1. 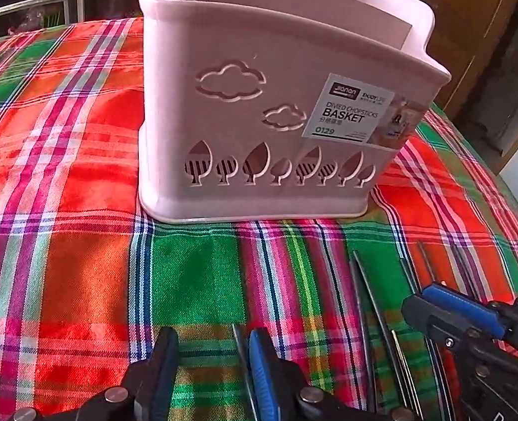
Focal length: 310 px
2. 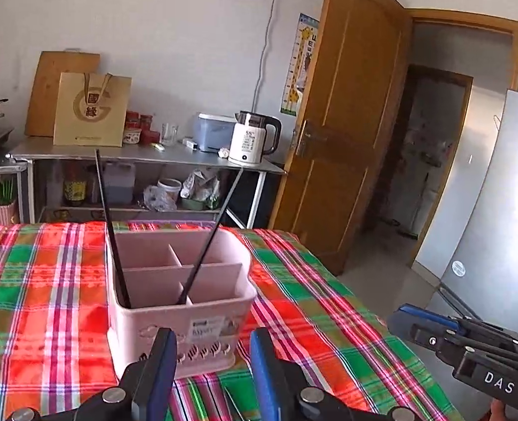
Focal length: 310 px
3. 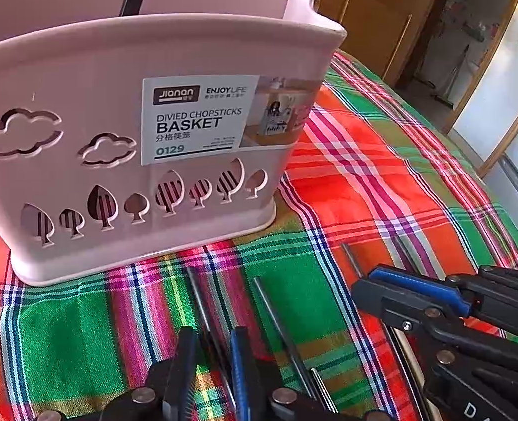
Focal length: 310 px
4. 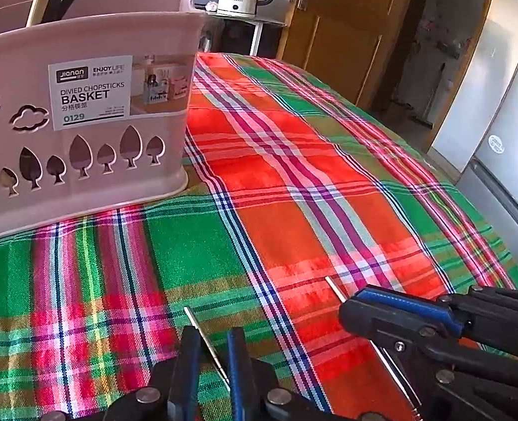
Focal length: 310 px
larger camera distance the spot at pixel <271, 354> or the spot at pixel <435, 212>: the spot at pixel <435, 212>
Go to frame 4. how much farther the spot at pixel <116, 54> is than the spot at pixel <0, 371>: 35 mm
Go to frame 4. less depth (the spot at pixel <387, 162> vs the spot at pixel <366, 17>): the spot at pixel <387, 162>
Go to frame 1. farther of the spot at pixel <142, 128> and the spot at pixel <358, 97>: the spot at pixel <142, 128>
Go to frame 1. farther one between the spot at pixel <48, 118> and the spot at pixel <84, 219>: the spot at pixel <48, 118>
